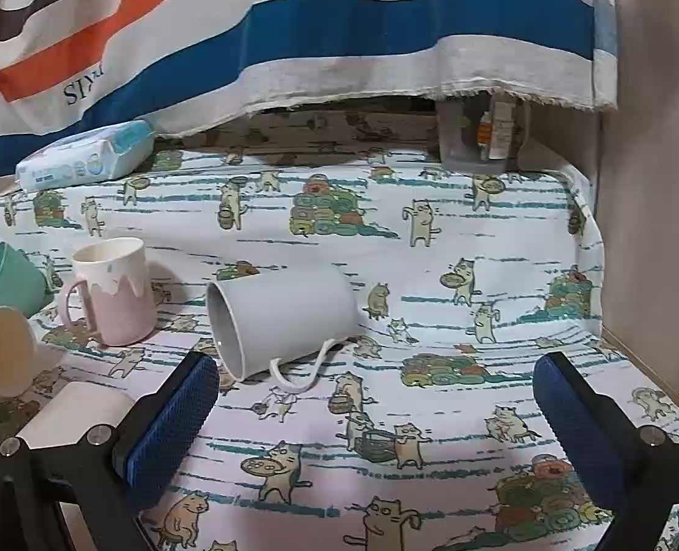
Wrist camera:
How far apart are the spot at pixel 84,174 and the cat-print counter at 439,445 in real space, point to point? Answer: about 47.8cm
The cat-print counter at 439,445 is how far from the camera? Answer: about 22.7cm
Now find how far the spot at pixel 675,228 is from the spot at pixel 324,96. Answer: about 35.1cm
